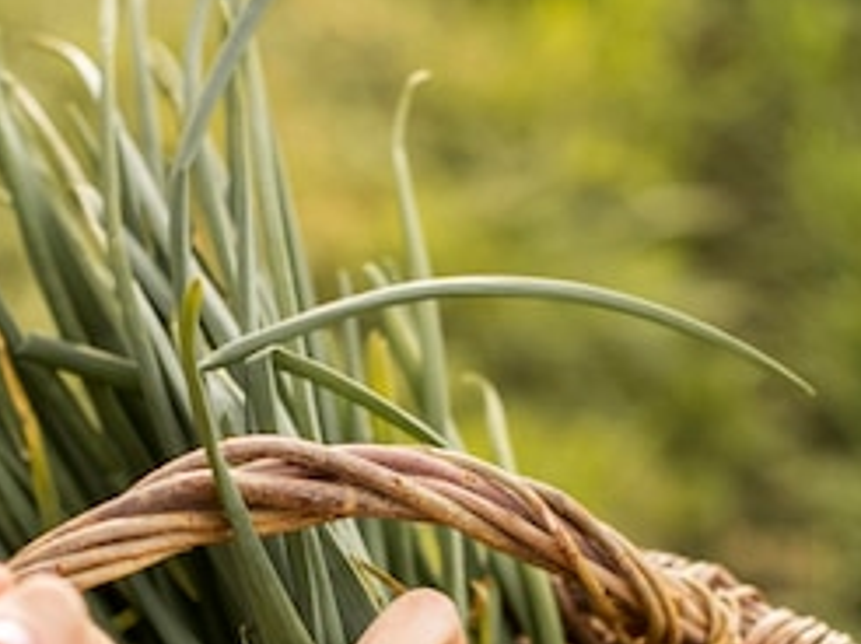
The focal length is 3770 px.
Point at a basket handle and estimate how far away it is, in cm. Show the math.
Pixel: (393, 495)
Opposite edges: (22, 551), (729, 579)
Size in the image = sqrt((729 - 22)^2 + (579 - 551)^2) = 708 px
True size: about 19.1 cm
Distance = focal length * true size / size in the image = 3770 * 19.1 / 708 = 101.7 cm
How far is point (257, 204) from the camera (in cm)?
119.7
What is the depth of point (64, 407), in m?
1.178
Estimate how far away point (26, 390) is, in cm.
118.1
